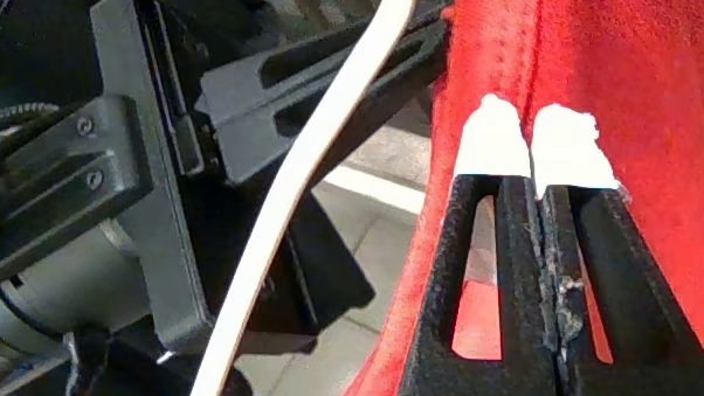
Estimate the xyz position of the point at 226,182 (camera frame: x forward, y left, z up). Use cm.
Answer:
(21.3, 3.3, 0.5)

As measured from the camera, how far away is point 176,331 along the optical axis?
19.0cm

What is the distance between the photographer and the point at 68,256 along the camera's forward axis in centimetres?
22.2

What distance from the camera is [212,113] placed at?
212 millimetres

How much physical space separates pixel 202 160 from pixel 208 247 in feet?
0.078

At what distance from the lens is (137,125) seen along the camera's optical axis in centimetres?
21.6

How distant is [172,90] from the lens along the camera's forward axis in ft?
0.737

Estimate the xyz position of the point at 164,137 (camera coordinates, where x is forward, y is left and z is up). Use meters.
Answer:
(0.211, 0.049, 0.017)

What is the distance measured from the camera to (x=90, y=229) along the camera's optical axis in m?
0.217

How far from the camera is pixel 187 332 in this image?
189 millimetres

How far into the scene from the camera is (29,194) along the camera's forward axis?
222 mm

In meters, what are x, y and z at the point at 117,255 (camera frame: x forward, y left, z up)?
(0.221, 0.064, -0.015)

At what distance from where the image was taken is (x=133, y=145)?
21.2 centimetres
